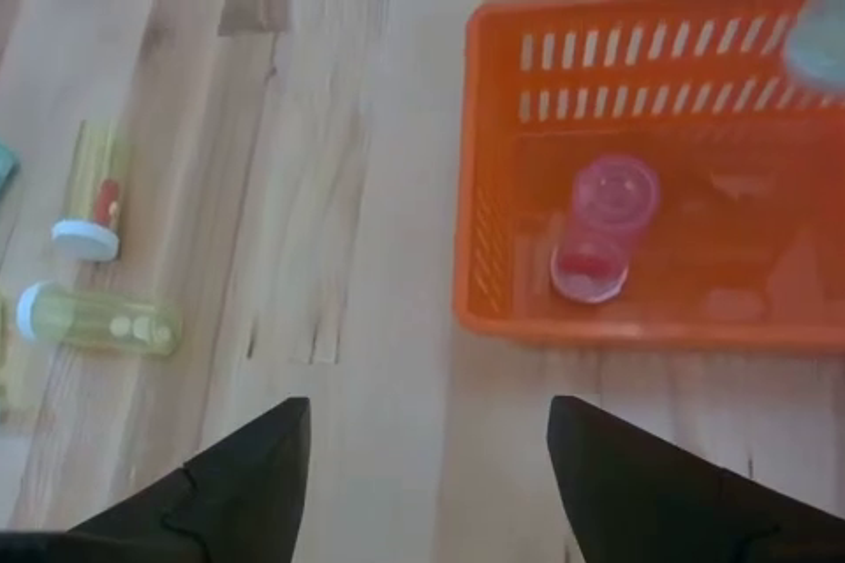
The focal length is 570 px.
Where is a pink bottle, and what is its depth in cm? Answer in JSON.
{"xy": [615, 201], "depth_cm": 15.6}
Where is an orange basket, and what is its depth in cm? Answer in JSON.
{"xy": [784, 263], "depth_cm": 19.9}
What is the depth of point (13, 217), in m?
0.281
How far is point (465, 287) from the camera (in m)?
0.161
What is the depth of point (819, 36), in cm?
17.7
